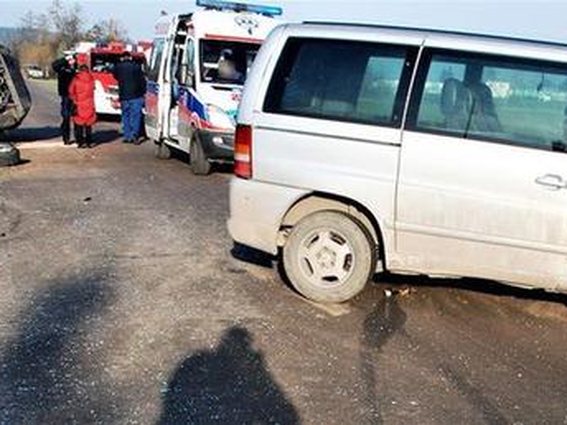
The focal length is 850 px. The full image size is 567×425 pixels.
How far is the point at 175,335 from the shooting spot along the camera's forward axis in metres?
5.52

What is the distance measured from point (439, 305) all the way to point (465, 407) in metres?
1.84

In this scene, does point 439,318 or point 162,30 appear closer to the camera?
point 439,318

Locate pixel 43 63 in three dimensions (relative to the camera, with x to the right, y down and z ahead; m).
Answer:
(-22.00, -13.78, 81.01)

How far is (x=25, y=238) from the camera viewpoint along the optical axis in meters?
8.49

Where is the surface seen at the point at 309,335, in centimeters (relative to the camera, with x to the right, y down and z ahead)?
(17, 80, 555)

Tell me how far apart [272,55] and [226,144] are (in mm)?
6304

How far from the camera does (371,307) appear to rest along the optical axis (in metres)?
6.17

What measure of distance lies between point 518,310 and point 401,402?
6.72 feet

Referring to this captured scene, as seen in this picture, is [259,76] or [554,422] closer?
[554,422]

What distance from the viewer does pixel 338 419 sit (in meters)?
4.26

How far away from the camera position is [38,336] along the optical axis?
5471mm

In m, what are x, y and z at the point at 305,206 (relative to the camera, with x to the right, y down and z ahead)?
(0.17, -0.04, 6.22)

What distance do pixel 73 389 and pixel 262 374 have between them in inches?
40.0

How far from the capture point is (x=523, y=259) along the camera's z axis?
18.4 feet

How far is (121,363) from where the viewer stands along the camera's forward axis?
5008 millimetres

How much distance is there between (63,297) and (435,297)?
9.05ft

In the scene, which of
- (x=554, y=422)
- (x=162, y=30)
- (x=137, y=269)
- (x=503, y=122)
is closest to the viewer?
(x=554, y=422)

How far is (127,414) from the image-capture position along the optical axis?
4.29 meters

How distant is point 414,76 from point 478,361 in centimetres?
200

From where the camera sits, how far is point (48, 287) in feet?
21.8

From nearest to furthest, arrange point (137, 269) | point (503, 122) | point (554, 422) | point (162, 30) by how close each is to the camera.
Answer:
point (554, 422)
point (503, 122)
point (137, 269)
point (162, 30)

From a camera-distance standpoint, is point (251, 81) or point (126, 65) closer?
point (251, 81)
